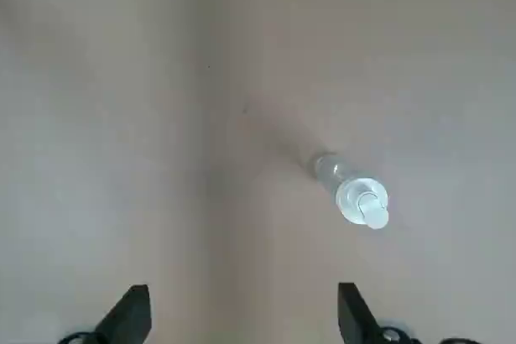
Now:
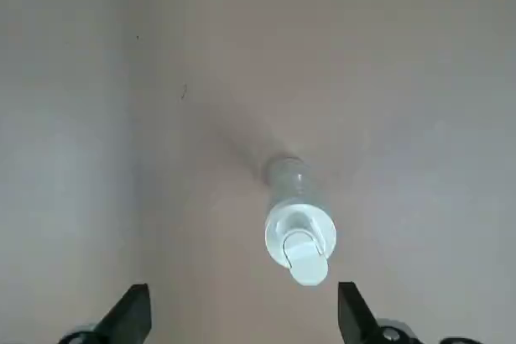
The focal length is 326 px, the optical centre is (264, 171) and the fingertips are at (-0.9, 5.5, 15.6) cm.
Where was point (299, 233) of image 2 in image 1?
[367, 195]
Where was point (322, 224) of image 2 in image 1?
[379, 190]
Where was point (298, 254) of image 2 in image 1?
[369, 207]
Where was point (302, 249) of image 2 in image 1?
[371, 204]
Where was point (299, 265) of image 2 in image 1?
[370, 215]
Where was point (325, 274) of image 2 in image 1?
[387, 220]
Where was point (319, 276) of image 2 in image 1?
[384, 221]
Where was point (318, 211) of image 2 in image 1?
[375, 182]
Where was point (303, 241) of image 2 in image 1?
[371, 199]
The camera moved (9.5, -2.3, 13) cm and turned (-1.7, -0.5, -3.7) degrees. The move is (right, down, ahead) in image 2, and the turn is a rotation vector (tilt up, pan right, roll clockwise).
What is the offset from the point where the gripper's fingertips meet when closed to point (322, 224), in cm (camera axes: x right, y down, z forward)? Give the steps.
In image 1: (379, 190)
Lens distortion: small
Corrected for the turn = (379, 190) rotated by (1.7, 0.5, 3.7) degrees = (381, 188)
Shift in x = 381 - 322 = 59 px
Pixels from centre = 381 - 264 = 117 px
Depth = (focal length * move right - pixels from centre * move ahead) / shift = (326 * 9.5 - 117 * 13) / 59 = (3097 - 1521) / 59 = 1576 / 59 = 26.7 cm
Right of the camera = (x - centre x) * depth / focal length = (322 - 264) * 26.7 / 326 = 4.8 cm
Down from the camera = (y - centre y) * depth / focal length = (224 - 171) * 26.7 / 326 = 4.3 cm
Offset = (right, down, depth) - fingertips = (4.8, 4.3, 26.7) - (-0.9, 5.5, 15.6) = (5.7, -1.2, 11.1) cm
If I closed now, would that point be between the fingertips? no
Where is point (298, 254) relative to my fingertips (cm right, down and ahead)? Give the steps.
In image 1: (369, 207)
Lens distortion: small
Corrected for the turn = (369, 207) rotated by (1.7, 0.5, 3.7) degrees = (370, 204)
Shift in x = 370 - 298 = 72 px
Pixels from centre = 370 - 264 = 106 px
Depth = (focal length * move right - pixels from centre * move ahead) / shift = (326 * 9.5 - 106 * 13) / 72 = (3097 - 1378) / 72 = 1719 / 72 = 23.9 cm
Right of the camera = (x - centre x) * depth / focal length = (298 - 264) * 23.9 / 326 = 2.5 cm
Down from the camera = (y - centre y) * depth / focal length = (254 - 171) * 23.9 / 326 = 6.1 cm
Offset = (right, down, depth) - fingertips = (2.5, 6.1, 23.9) - (-0.9, 5.5, 15.6) = (3.4, 0.6, 8.3) cm
If I closed now, would that point be between the fingertips? no
